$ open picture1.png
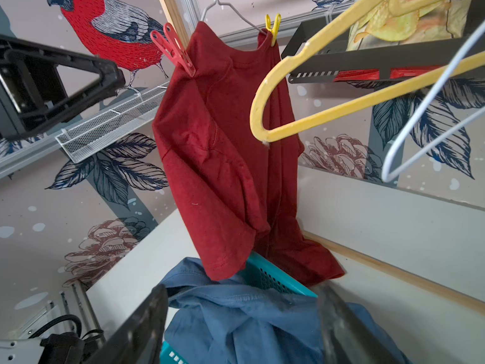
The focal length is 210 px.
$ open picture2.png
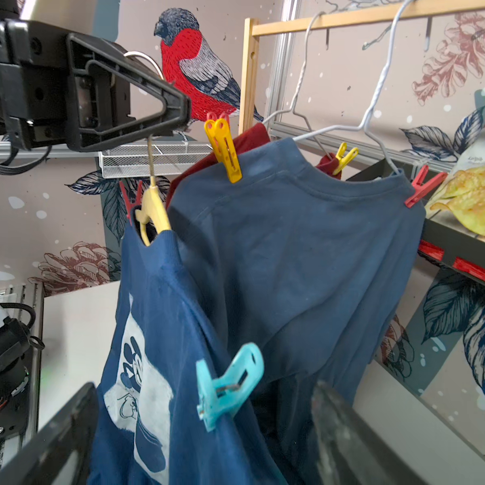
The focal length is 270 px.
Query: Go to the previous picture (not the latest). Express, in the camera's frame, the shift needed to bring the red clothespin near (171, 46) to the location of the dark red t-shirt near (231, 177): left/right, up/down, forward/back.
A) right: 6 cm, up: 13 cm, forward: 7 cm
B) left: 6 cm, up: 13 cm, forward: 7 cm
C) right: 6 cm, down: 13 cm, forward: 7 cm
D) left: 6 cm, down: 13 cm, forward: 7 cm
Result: C
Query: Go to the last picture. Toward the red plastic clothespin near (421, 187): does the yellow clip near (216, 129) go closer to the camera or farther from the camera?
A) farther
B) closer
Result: A
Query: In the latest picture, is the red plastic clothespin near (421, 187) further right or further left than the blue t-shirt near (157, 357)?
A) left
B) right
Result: B
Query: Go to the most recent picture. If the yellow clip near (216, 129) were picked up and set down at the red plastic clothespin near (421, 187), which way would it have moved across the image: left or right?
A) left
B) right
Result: B
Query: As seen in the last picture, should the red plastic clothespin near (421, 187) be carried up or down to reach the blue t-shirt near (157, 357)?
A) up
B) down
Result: B
